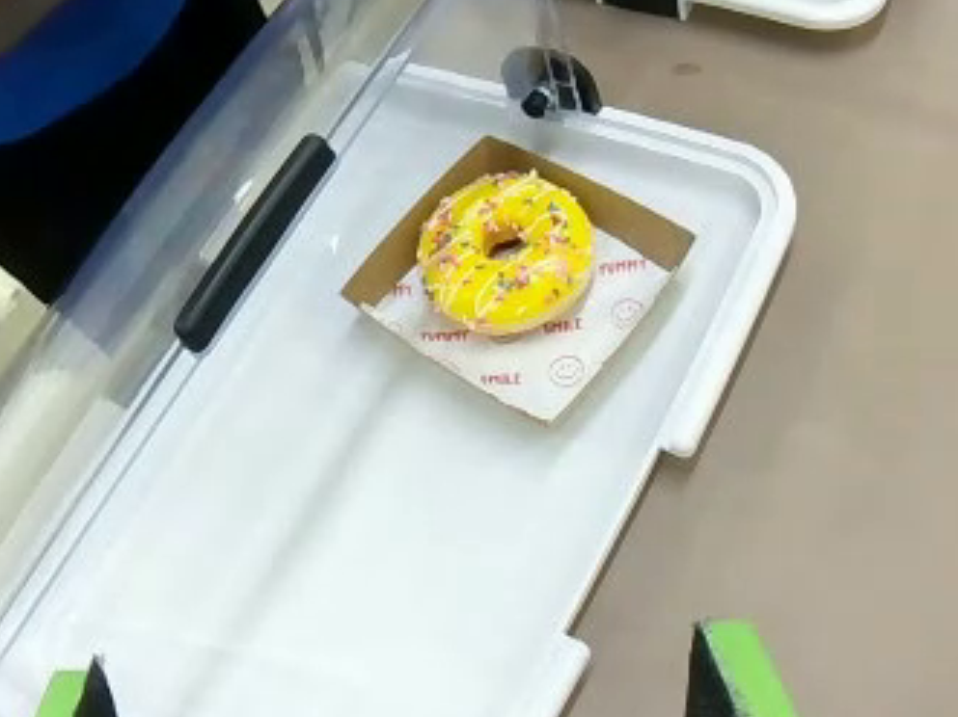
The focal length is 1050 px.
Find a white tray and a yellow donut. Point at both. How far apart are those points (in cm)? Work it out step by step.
White tray: pixel (328, 559), depth ≈ 51.2 cm
Yellow donut: pixel (502, 250), depth ≈ 54.9 cm
Gap across the image ≈ 18.1 cm
Depth gap = 54.9 − 51.2 = 3.7 cm
Total distance = √(gap across the image² + depth gap²) = √(18.1² + 3.7²) = 18.5 cm
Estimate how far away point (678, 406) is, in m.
0.47
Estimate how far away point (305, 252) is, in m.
0.61
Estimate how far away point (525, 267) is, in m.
0.53
